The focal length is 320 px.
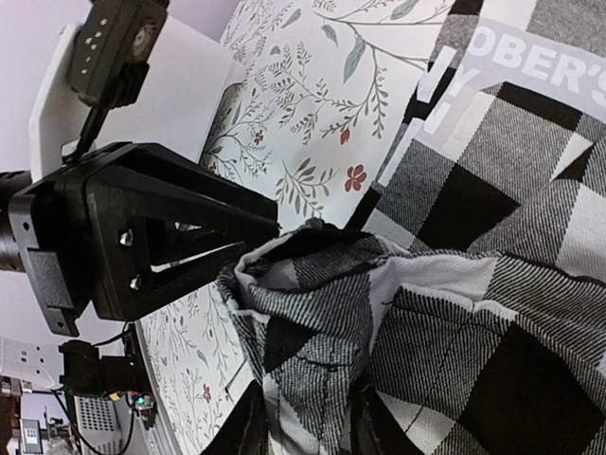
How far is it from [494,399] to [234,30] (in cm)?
49.2

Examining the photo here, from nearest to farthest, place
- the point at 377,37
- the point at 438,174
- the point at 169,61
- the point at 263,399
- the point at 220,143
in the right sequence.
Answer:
the point at 263,399, the point at 438,174, the point at 377,37, the point at 169,61, the point at 220,143

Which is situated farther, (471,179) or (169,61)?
(169,61)

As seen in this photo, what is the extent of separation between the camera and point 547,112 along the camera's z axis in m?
0.093

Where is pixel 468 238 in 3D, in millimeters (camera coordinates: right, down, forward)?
(63, 5, 114)

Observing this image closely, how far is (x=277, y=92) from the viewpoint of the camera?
270 mm

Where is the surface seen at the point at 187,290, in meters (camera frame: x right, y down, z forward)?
(-0.054, 0.029, 0.139)

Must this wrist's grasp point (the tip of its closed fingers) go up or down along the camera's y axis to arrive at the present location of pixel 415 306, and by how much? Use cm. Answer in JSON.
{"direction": "up", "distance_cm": 2.7}

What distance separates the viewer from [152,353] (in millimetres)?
422

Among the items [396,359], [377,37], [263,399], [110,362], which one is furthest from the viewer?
[110,362]

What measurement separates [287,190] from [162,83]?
0.176 meters

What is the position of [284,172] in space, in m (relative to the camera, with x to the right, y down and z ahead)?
(-0.015, -0.040, 0.241)

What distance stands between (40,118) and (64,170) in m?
0.025

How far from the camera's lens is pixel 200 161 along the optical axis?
37.9 centimetres

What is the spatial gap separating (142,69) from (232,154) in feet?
0.637

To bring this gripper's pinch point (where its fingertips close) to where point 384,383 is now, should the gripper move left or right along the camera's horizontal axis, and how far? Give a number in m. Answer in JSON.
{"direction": "right", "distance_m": 0.026}

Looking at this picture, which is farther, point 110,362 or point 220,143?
point 110,362

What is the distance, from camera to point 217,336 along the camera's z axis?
28.0 centimetres

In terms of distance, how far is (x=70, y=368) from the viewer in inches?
13.96

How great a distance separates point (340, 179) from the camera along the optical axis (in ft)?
0.644

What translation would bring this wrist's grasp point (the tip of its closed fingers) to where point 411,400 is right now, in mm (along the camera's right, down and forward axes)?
(35, 7, 1)

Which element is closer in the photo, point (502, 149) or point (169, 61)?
point (502, 149)

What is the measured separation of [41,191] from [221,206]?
7.5 cm

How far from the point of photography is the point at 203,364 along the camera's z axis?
0.293 m

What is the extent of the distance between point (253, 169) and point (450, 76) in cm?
18.8

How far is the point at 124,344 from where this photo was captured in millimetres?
508

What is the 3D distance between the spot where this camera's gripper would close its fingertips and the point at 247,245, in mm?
67
